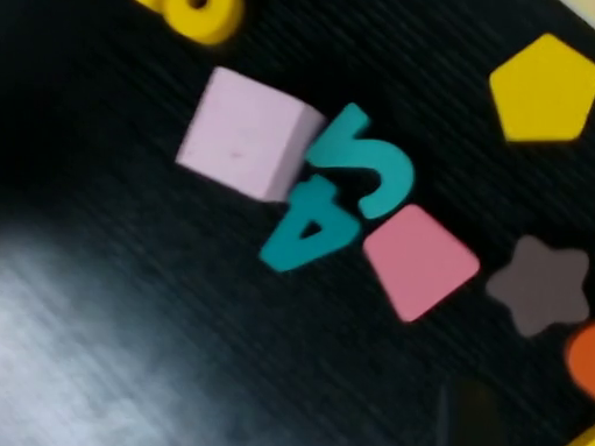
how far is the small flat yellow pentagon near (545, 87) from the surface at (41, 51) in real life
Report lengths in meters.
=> Somewhere around 0.192 meters.
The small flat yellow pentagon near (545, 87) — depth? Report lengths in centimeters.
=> 23.2 centimeters or so.
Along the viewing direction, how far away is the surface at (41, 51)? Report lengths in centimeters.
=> Close to 28.4 centimeters.
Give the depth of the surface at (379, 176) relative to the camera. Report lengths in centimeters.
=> Looks like 25.1 centimeters.
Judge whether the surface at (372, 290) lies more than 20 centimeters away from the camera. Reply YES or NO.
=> YES
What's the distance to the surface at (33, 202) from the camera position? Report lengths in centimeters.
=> Around 28.7 centimeters.
